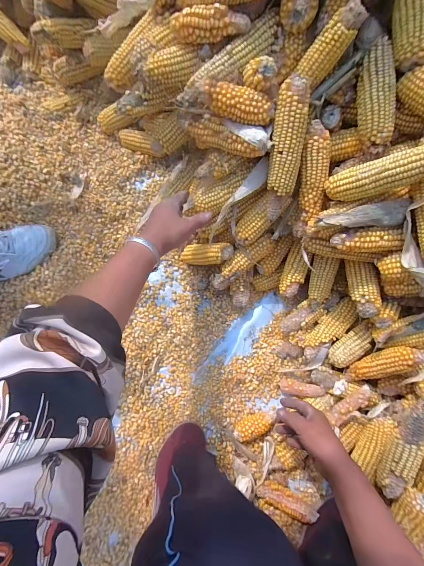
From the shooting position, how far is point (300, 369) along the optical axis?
2.037 ft

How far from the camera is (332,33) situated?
351 mm

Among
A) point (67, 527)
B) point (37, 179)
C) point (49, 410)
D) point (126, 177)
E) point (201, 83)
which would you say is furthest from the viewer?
point (126, 177)

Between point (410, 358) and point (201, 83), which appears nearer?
point (201, 83)

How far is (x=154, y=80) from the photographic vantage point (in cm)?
41.1

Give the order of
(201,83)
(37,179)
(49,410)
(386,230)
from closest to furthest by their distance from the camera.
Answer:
1. (49,410)
2. (201,83)
3. (386,230)
4. (37,179)

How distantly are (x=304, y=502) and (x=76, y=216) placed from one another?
2.614 ft

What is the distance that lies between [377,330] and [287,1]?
52.4 cm

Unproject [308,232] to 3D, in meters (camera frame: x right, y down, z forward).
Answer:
(0.163, -0.084, 0.456)

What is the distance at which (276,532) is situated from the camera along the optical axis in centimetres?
26.2

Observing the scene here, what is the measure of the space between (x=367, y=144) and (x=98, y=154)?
58.3 cm

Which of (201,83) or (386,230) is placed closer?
(201,83)

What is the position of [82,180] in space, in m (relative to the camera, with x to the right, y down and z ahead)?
(-0.299, -0.236, 0.627)

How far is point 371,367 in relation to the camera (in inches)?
19.96

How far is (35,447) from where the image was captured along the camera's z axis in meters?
0.163

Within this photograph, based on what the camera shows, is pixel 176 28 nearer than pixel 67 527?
No

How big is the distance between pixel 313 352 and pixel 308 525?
1.172 ft

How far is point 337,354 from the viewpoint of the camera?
21.91 inches

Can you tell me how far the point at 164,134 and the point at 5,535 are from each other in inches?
21.74

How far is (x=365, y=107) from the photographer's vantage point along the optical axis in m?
0.383

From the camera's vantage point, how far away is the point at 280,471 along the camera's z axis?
23.56 inches

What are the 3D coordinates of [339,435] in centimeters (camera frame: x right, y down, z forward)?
(26.1, 31.3, 55.7)

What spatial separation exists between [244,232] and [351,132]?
228 mm
